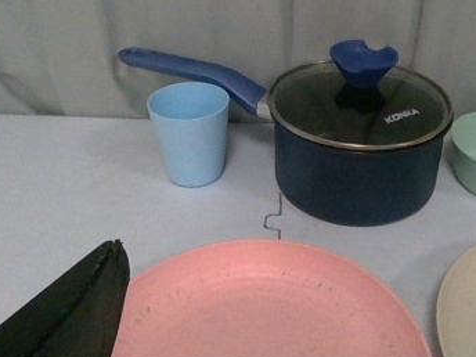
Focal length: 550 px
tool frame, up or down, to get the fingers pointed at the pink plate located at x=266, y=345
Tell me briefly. It's down in the gripper's frame.
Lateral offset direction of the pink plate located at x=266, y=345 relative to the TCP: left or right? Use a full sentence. In the photo, the pink plate located at x=266, y=345 is found to the left of the gripper.
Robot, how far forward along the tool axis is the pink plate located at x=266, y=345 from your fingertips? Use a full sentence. Along the tool axis, the pink plate located at x=266, y=345 sits beyond the tool tip by 182mm.
